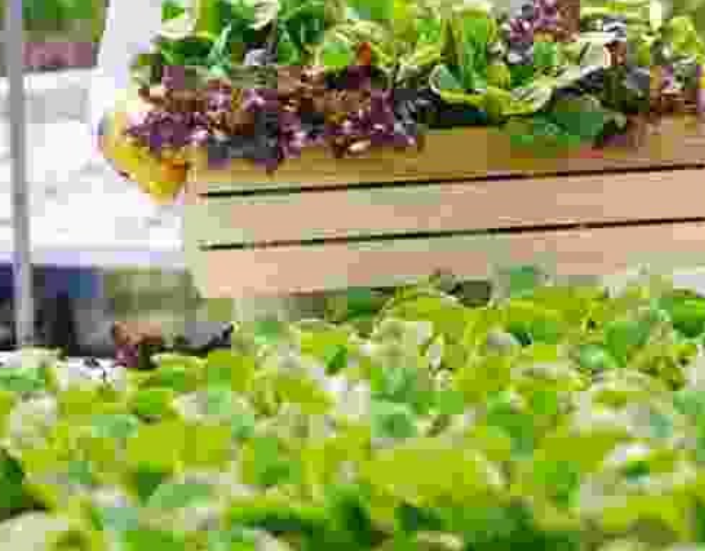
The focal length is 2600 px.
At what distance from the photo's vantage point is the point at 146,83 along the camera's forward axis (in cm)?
307

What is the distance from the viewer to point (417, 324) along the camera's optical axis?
2.48 meters

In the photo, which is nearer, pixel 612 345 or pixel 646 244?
pixel 612 345

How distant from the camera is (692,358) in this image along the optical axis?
245 cm

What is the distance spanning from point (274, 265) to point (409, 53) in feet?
0.98

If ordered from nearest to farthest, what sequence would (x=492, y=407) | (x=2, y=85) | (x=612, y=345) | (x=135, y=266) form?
(x=492, y=407) < (x=612, y=345) < (x=135, y=266) < (x=2, y=85)

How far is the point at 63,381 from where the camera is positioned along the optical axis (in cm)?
236

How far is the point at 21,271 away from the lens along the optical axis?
12.8ft

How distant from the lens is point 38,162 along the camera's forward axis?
280 inches

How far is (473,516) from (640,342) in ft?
2.30

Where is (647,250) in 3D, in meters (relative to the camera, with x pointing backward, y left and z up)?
(-3.14, -0.36, 0.03)

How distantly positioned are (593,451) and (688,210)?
4.45ft

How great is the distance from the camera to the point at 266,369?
225 centimetres

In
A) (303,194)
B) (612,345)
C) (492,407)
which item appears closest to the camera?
(492,407)

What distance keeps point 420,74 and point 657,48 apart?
29 centimetres

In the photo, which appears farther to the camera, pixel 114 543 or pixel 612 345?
pixel 612 345

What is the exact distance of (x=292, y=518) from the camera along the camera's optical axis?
1854mm

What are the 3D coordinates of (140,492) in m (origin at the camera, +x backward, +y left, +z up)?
(-1.95, 0.16, -0.16)

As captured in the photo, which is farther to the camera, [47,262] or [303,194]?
[47,262]

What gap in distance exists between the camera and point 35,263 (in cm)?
584

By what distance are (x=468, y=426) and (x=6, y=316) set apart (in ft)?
18.2

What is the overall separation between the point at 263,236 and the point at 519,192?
314 mm

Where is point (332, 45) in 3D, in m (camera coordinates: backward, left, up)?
(-2.99, 0.02, 0.26)
